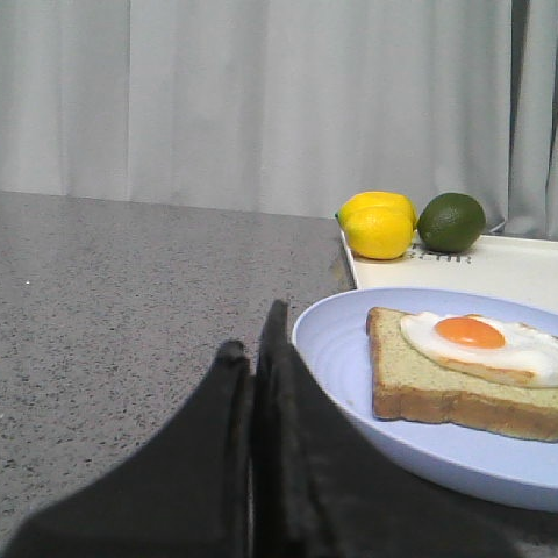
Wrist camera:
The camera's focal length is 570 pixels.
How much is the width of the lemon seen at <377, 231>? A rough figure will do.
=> 0.07m
